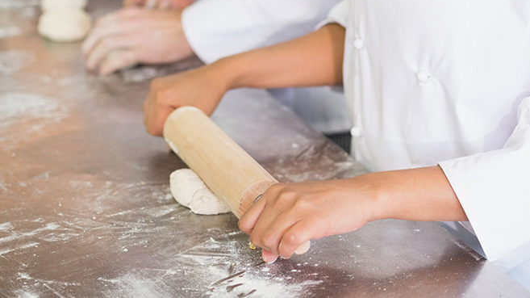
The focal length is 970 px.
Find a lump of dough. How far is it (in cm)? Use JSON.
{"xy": [194, 193], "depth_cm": 138.9}
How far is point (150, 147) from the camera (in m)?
1.59
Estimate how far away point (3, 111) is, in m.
1.70
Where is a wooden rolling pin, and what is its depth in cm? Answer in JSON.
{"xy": [217, 160], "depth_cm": 138.9}
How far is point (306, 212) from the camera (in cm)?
122.8
